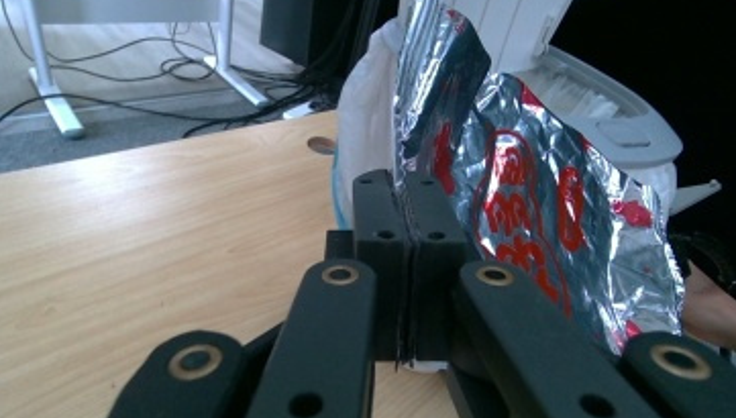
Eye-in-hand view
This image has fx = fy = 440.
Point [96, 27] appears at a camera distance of 2189 mm.
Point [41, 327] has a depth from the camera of 339 mm.
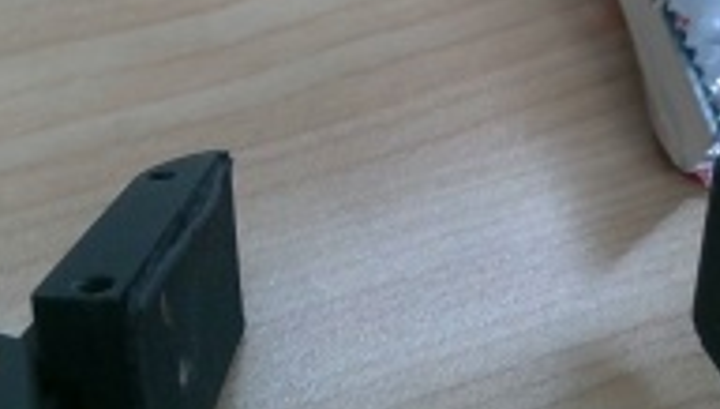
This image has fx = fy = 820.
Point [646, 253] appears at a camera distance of 122 mm.
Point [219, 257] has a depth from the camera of 93 mm.
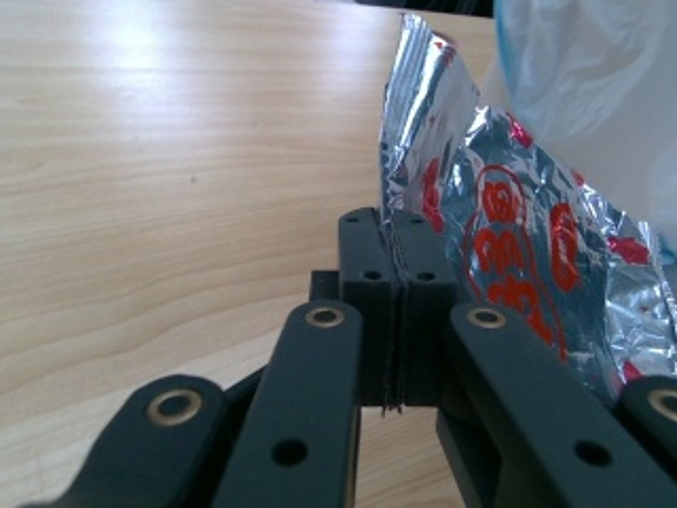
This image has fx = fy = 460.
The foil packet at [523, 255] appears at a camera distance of 137 mm.
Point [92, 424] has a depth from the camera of 170 mm.
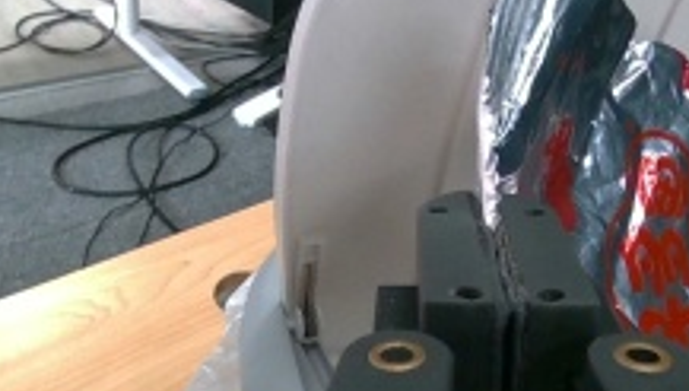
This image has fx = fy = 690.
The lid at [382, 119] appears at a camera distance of 167 mm.
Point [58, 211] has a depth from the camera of 1480 mm.
